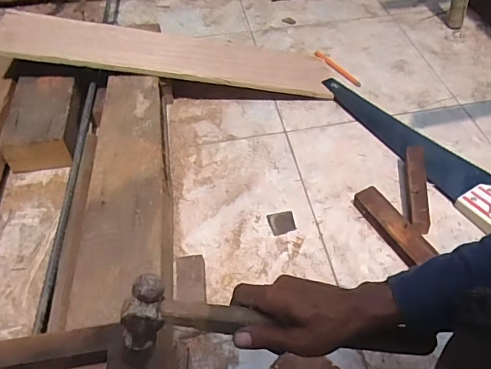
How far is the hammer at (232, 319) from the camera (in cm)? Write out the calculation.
Edge pixels: (123, 328), (435, 334)
Actual span parallel to the image plane ≈ 30.4 cm
Span in the image = √((435 − 123)² + (334 − 328)²) = 312 px
Focal length ≈ 430 px
Depth = focal length × actual span / span in the image = 430 × 30.4 / 312 = 41.9 cm
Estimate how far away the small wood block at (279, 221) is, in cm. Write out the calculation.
Edge pixels: (268, 225), (294, 218)
Actual span parallel to the image plane ≈ 4.5 cm
Span in the image = √((294 − 268)² + (225 − 218)²) = 27 px
Depth = focal length × actual span / span in the image = 430 × 4.5 / 27 = 71.7 cm
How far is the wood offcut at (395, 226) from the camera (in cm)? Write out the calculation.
Edge pixels: (360, 190), (425, 261)
Actual span parallel to the image plane ≈ 15.9 cm
Span in the image = √((425 − 360)² + (261 − 190)²) = 96 px
Depth = focal length × actual span / span in the image = 430 × 15.9 / 96 = 71.2 cm
